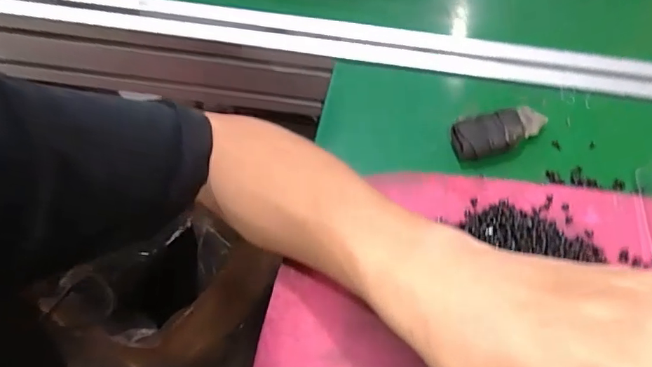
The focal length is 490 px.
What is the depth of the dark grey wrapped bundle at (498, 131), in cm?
35.4
